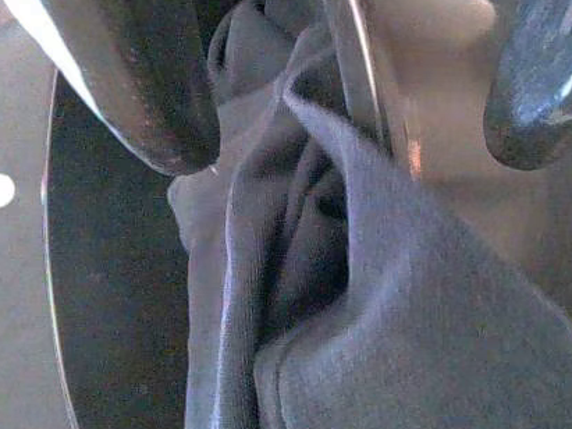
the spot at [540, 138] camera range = 8 cm.
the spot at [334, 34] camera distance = 10 cm.
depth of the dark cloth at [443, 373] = 8 cm.
